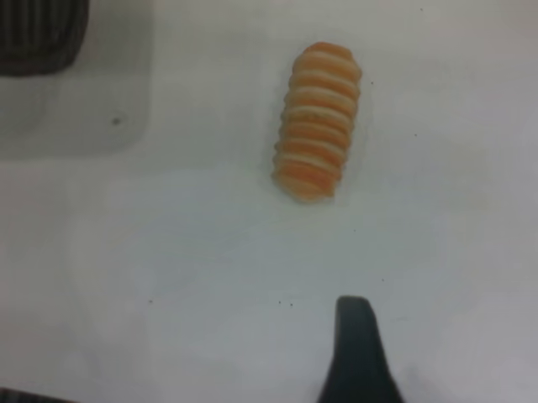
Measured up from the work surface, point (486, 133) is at 0.0 cm.
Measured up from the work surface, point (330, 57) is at 3.9 cm.
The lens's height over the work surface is 42.6 cm.
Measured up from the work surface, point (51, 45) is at 3.5 cm.
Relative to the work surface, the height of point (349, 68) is 3.6 cm.
